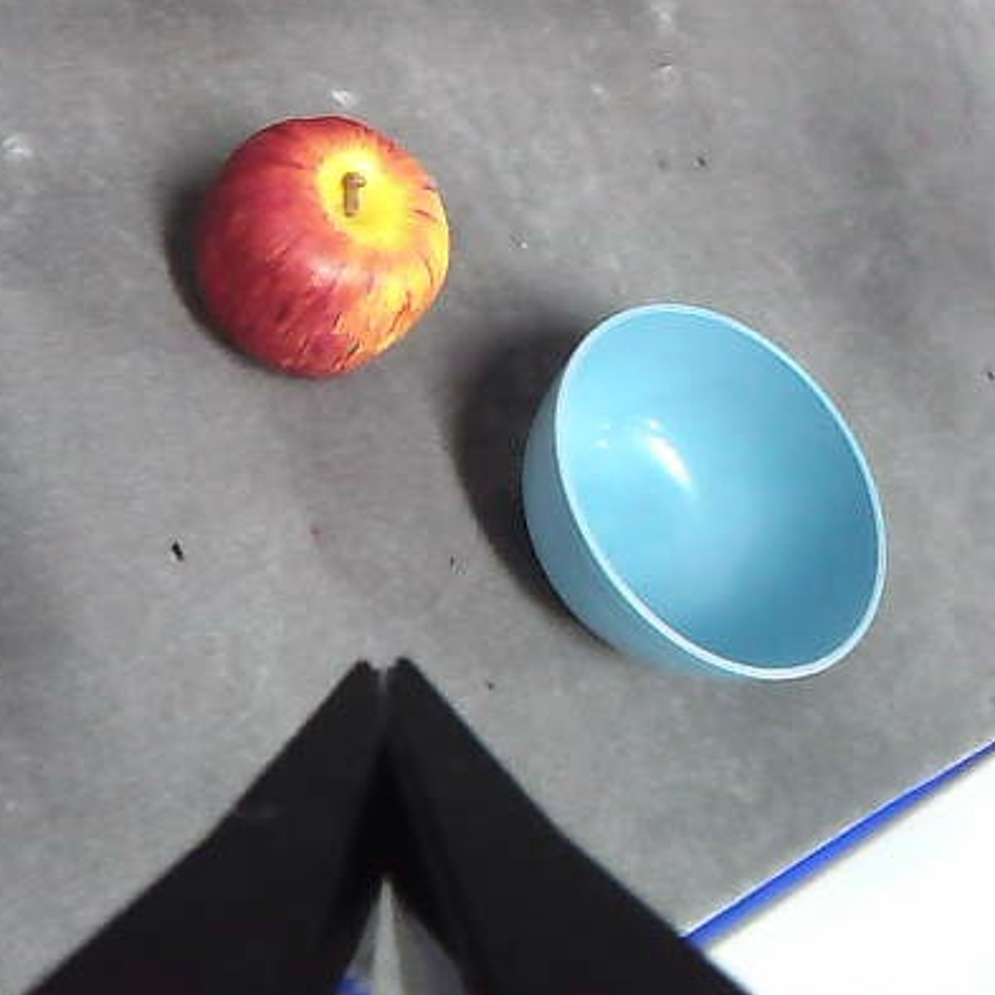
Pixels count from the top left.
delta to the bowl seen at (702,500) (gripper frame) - Right 11 cm / down 10 cm / forward 27 cm.
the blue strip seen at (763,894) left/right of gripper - Right.
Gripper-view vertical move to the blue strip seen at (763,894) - Down.
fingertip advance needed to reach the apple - 21 cm.
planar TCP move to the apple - Left 2 cm / up 0 cm.
